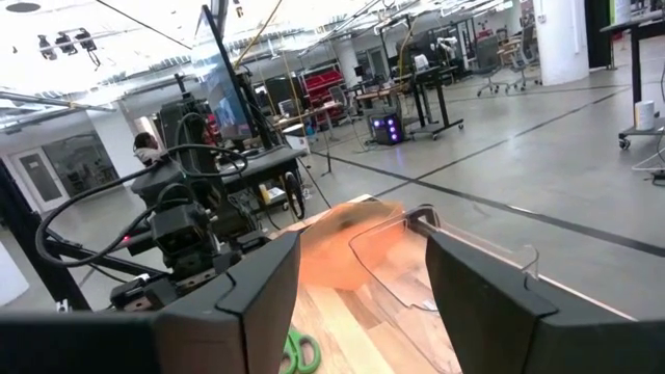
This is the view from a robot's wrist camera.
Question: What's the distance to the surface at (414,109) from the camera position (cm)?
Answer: 567 cm

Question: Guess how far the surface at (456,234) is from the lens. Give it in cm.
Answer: 68 cm

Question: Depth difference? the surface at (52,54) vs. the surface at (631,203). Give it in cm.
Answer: 255 cm

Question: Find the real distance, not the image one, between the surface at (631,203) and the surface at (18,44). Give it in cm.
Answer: 680 cm

